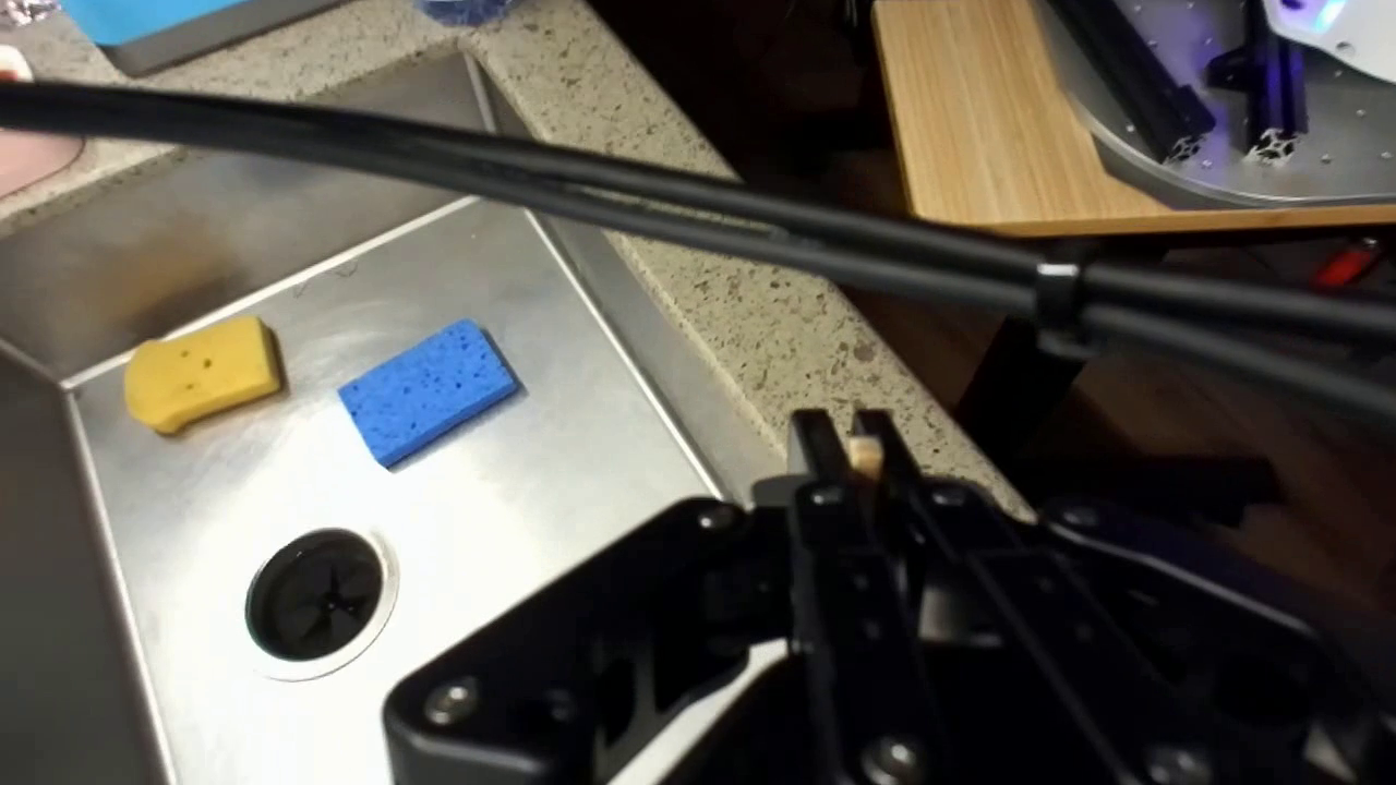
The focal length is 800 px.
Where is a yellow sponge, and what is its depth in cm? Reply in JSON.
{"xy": [205, 373], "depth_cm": 59.1}
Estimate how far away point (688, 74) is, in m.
1.752
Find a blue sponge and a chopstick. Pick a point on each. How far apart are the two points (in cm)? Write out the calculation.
Blue sponge: pixel (428, 394), depth ≈ 58.3 cm
Chopstick: pixel (865, 458), depth ≈ 15.6 cm
Difference in the image plane ≈ 23.3 cm
Depth difference = 58.3 − 15.6 = 42.7 cm
Distance = √(difference in the image plane² + depth difference²) = √(23.3² + 42.7²) = 48.6 cm
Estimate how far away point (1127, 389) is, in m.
1.349
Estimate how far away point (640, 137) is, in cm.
51.2
